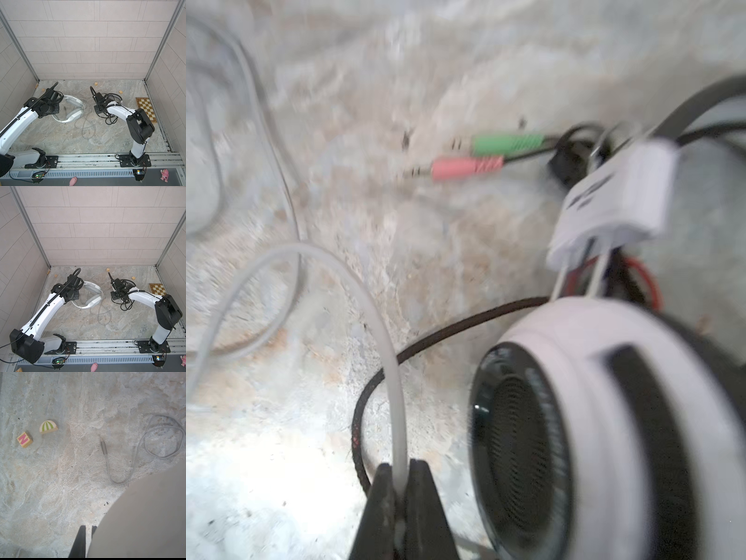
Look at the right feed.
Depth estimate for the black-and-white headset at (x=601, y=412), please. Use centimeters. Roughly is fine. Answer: Estimated at 8 cm.
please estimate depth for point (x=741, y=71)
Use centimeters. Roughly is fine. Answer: I'd say 21 cm.
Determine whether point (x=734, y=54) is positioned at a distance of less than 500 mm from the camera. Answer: yes
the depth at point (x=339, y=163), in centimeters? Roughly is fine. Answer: It's about 15 cm away.
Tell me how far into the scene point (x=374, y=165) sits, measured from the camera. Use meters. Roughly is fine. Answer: About 0.16 m.
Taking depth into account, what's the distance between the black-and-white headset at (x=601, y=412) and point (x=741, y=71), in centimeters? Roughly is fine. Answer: About 21 cm.
